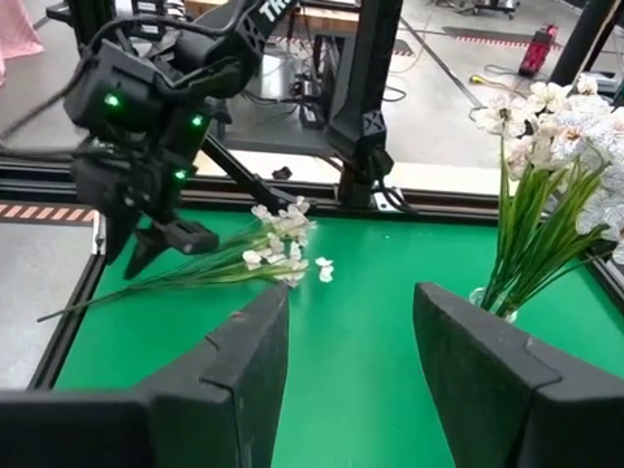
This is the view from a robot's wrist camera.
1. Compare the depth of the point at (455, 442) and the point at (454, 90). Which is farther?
The point at (454, 90) sits farther back.
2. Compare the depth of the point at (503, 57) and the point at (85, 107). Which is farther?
The point at (503, 57) sits farther back.
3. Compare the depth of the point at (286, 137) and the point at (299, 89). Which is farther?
The point at (299, 89) sits farther back.
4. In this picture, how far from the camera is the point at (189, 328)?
I'd estimate 0.51 meters.
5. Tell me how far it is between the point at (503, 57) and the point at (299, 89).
Looks like 2.84 meters.
